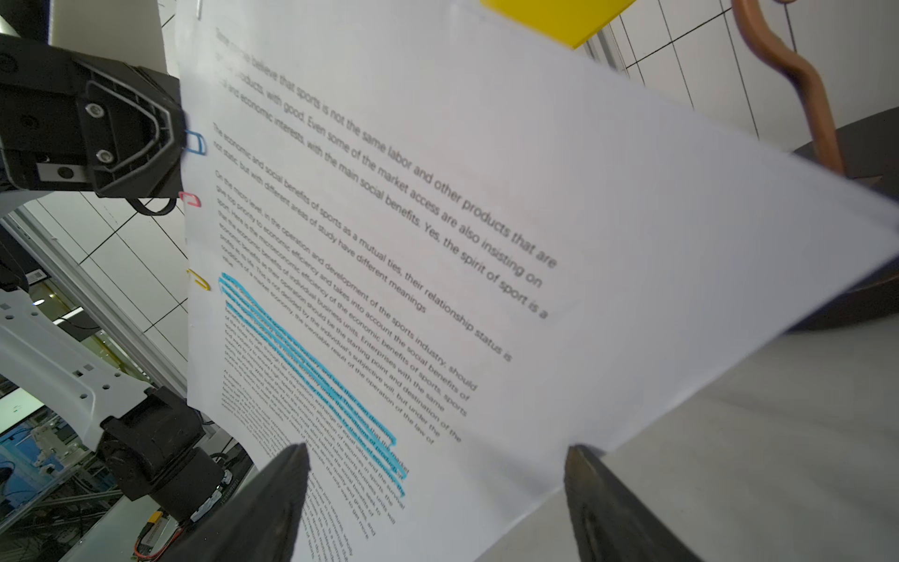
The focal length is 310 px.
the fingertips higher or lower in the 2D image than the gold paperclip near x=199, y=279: lower
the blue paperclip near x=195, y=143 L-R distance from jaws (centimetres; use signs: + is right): -11.1
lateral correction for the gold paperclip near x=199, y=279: left
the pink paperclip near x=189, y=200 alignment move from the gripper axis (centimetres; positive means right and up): [-13.0, 5.0]
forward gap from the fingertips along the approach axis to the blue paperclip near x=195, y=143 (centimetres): 9.0
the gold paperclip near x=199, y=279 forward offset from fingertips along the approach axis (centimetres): 10.3
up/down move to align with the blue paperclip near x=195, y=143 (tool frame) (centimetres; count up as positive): 7.6
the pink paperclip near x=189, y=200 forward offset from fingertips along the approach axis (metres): 0.100
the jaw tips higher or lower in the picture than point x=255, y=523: higher
